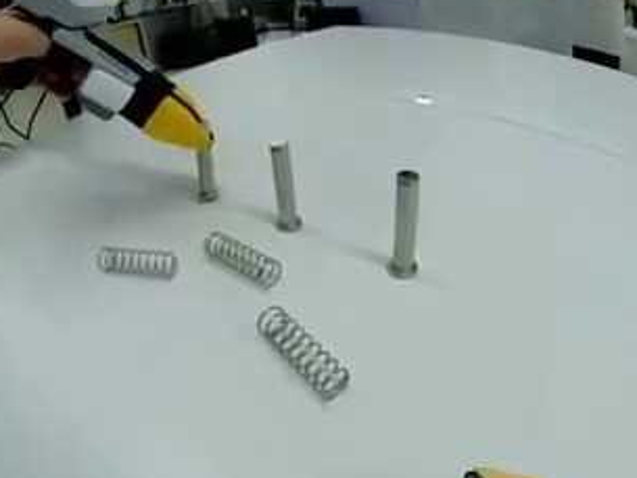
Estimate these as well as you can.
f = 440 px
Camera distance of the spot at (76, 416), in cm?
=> 16.7 centimeters
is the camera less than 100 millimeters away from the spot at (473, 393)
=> no
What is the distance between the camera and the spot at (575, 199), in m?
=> 0.313 meters
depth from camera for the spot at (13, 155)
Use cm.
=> 50.9 centimeters
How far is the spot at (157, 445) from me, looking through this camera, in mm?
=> 158 millimeters
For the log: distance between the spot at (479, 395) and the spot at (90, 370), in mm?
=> 184 millimeters
